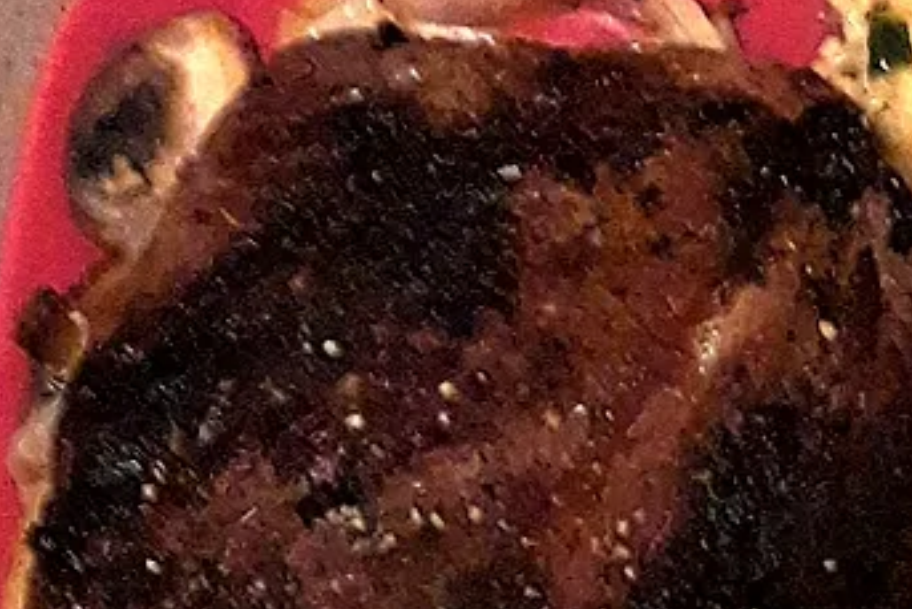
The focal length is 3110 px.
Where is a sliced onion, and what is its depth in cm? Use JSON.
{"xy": [517, 1], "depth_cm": 42.6}
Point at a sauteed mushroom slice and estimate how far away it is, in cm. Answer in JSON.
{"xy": [150, 123], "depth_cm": 41.8}
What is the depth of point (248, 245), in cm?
36.6
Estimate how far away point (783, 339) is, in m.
0.360
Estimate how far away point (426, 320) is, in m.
0.357
